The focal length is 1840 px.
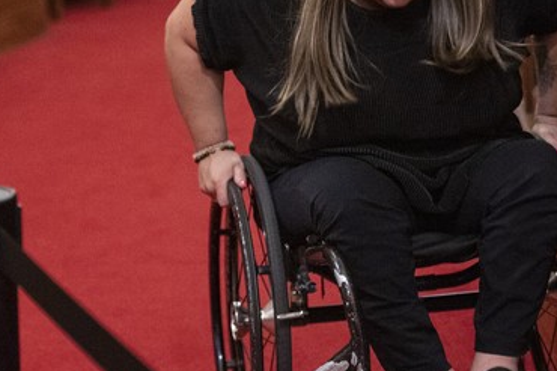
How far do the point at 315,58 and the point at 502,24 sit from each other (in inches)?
13.4

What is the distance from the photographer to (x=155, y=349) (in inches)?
158

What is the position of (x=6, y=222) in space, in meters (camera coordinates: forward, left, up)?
(2.28, 0.33, -0.05)

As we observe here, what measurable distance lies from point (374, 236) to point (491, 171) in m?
0.24

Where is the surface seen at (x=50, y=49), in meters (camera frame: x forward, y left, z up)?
(7.25, 0.90, 0.54)

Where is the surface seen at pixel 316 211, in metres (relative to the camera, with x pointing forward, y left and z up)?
(2.91, -0.06, -0.04)

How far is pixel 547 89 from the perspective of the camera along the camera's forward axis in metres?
3.23

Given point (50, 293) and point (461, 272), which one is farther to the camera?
point (461, 272)

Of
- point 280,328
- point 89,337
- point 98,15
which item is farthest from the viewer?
point 98,15

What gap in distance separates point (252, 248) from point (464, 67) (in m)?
0.48

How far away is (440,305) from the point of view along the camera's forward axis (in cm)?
298

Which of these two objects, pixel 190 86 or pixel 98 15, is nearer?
pixel 190 86

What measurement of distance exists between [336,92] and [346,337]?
1170 mm

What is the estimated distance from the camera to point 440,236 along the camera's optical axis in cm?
296

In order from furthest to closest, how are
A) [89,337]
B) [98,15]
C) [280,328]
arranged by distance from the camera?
[98,15]
[280,328]
[89,337]

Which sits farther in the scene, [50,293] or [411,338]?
[411,338]

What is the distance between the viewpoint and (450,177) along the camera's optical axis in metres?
3.02

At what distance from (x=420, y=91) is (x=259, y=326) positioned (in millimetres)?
506

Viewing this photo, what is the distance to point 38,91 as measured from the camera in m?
6.52

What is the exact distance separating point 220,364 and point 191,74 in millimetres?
560

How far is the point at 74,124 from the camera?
239 inches

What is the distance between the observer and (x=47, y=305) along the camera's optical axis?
2.13m

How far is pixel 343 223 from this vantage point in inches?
113
